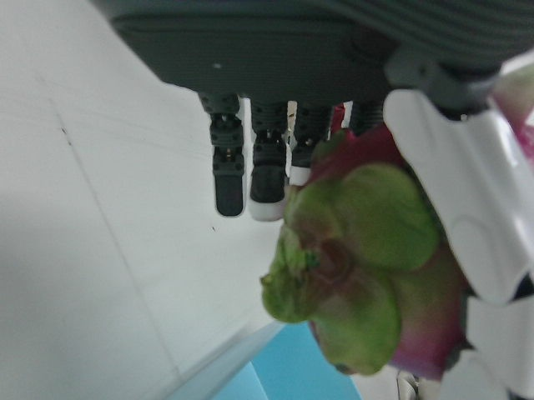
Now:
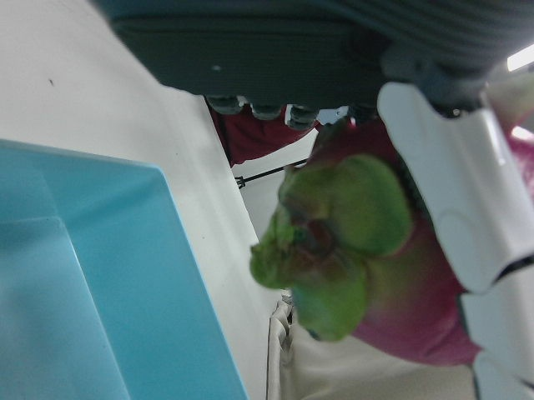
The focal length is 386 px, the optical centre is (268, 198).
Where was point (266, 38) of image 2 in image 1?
on the gripper
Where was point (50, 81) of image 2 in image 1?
[214, 227]
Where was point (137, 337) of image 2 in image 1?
out of view
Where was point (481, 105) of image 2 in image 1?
on the gripper
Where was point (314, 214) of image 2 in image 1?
moved
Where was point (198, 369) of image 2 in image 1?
out of view
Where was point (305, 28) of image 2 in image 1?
on the gripper
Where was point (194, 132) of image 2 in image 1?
hidden
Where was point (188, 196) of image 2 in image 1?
hidden
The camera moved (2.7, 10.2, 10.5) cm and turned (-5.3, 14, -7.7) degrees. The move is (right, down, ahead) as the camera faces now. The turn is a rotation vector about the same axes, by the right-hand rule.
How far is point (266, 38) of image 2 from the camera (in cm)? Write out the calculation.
Same point in image 1: it moves with the camera, so can't triangulate
Depth ≈ 8.2 cm
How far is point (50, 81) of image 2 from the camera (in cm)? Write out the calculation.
Same point in image 1: (214, 227)
Lens distortion: small
With the camera's turn undone = (214, 227) rotated by (5.3, -14, 7.7) degrees = (112, 177)
Shift in y = 177 − 81 = 96 px
Pixels from centre = 177 − 198 = -21 px
Depth = (focal length × move down − pixels from centre × move ahead) / shift = (386 × 10.2 − (-21) × 10.5) / 96 = (3937.2 − (-220.5)) / 96 = 4157.7 / 96 = 43.3 cm
